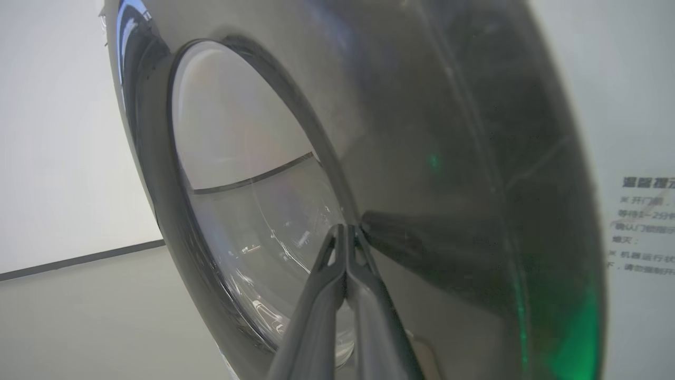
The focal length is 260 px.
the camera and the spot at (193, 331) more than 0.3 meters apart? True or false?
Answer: true
